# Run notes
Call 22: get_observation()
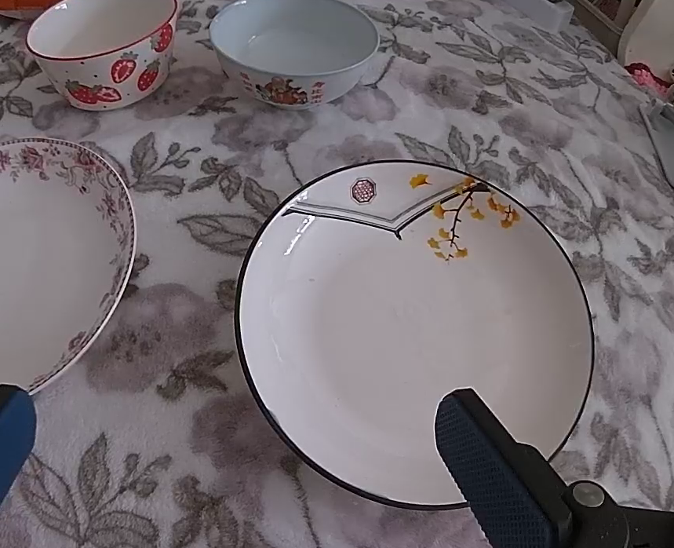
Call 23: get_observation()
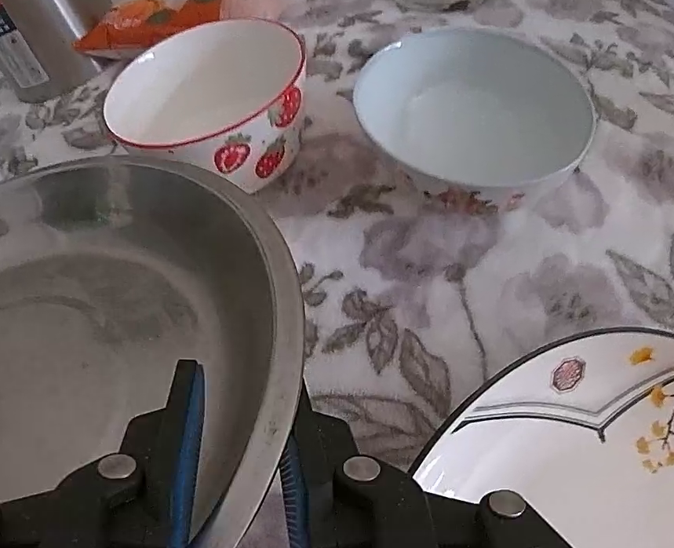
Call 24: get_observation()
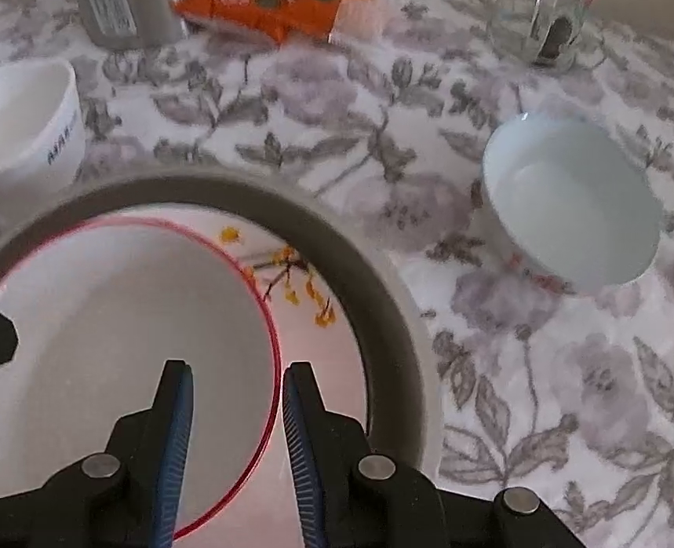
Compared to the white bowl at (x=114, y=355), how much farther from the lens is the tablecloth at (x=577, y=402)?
About 8 centimeters
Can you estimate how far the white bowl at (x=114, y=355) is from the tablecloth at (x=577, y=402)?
About 23 centimeters
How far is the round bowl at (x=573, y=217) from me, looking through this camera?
About 27 centimeters
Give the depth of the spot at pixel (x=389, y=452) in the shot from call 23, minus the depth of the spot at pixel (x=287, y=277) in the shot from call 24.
-3 centimeters
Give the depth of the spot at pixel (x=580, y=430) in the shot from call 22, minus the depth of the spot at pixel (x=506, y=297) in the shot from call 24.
-4 centimeters
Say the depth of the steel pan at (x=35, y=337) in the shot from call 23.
About 16 centimeters
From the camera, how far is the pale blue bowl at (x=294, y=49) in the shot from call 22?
About 33 centimeters
